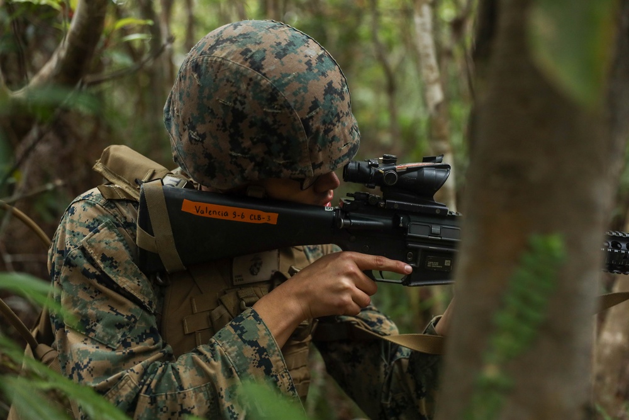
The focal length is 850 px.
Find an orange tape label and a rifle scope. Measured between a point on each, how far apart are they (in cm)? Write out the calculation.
Orange tape label: at (229, 213), depth ≈ 117.1 cm
Rifle scope: at (399, 174), depth ≈ 122.2 cm
Difference in the image plane ≈ 24.6 cm
Depth difference = 122.2 − 117.1 = 5.1 cm
Straight-line distance = √(difference in the image plane² + depth difference²) = √(24.6² + 5.1²) = 25.1 cm
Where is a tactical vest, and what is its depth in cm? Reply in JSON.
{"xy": [207, 281], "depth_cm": 121.4}
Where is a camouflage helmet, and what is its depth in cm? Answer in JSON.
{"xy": [260, 107], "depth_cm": 112.5}
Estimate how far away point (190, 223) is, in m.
1.154
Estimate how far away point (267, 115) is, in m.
1.130
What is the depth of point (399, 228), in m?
1.226
